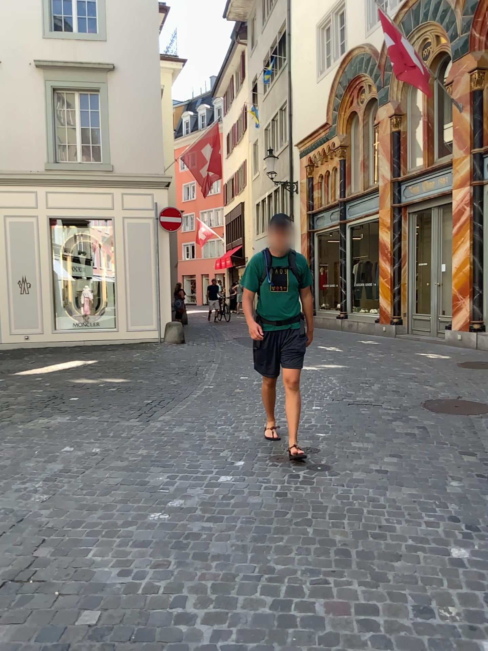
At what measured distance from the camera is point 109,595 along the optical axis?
2348 mm

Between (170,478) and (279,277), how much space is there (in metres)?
1.71

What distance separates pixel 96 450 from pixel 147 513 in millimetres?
1424

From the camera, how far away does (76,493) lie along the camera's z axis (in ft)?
11.6

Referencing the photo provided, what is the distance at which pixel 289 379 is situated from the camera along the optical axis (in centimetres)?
424

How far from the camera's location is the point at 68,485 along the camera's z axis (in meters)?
3.67

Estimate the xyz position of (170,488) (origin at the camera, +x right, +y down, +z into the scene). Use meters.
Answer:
(-0.49, 1.08, 3.56)

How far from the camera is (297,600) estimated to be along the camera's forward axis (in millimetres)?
2254

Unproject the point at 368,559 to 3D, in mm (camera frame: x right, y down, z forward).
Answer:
(588, 1121, 2576)

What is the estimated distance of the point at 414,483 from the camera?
3570 millimetres

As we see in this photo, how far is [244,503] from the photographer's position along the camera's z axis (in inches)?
129

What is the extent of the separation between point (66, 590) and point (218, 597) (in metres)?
0.70

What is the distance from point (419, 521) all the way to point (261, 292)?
2.03 m

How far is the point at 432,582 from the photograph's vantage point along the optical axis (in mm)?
2387

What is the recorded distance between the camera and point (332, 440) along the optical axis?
4.51 m

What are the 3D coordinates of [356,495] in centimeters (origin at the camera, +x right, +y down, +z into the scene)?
(69, 107, 336)
